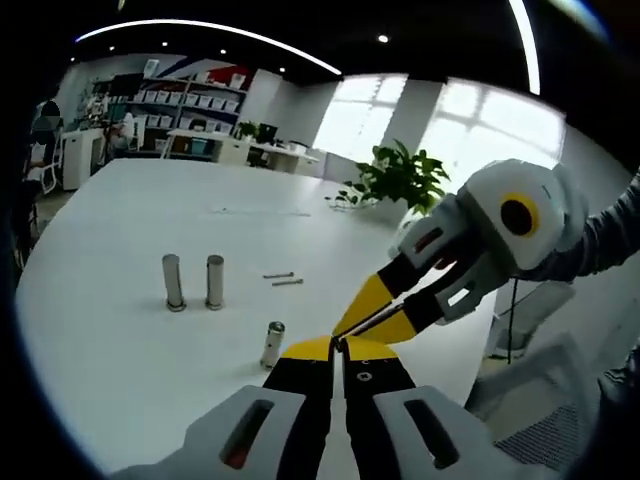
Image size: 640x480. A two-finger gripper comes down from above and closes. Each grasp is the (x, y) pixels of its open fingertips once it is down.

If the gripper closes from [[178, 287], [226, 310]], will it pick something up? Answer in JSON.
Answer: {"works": false, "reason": "misses"}

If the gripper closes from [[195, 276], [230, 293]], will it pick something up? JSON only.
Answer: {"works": true}

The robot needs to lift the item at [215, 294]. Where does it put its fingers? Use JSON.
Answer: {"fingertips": [[197, 281], [231, 283]]}

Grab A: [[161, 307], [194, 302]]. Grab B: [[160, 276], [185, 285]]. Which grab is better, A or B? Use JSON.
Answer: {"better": "B", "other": "misses"}

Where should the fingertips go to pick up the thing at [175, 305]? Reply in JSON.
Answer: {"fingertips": [[155, 283], [190, 280]]}

